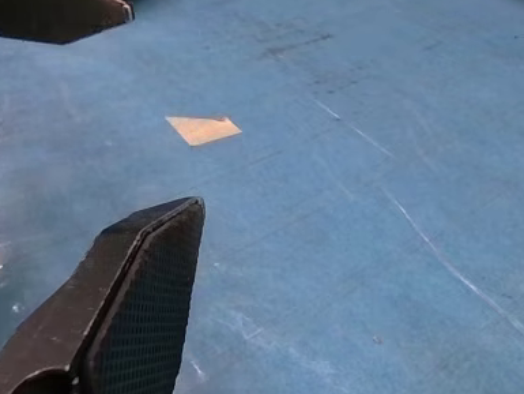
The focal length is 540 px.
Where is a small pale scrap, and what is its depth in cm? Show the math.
Position in the image: (198, 131)
Edges: (177, 131), (240, 131)
Size in the image = 240 − 177 = 63 px
Physical size ≈ 2.9 cm
Distance = focal length × physical size / size in the image = 540 × 2.9 / 63 = 24.9 cm
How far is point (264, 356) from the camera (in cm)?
16.0
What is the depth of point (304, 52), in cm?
31.9
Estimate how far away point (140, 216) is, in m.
0.086
